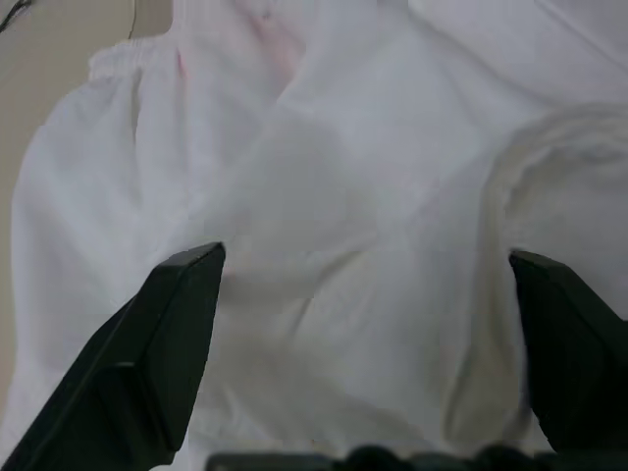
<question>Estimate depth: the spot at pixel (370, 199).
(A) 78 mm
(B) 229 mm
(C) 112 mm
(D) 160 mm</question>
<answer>(C) 112 mm</answer>
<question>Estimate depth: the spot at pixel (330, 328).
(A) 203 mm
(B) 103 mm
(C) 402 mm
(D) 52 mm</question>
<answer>(B) 103 mm</answer>
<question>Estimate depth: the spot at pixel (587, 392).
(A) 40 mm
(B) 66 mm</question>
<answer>(B) 66 mm</answer>
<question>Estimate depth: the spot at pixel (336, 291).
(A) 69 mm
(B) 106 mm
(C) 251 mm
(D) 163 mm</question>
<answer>(B) 106 mm</answer>
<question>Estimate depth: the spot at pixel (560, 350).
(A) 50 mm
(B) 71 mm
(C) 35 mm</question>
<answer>(B) 71 mm</answer>
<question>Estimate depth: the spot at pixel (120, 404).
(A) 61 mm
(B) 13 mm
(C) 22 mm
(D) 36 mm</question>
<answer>(A) 61 mm</answer>
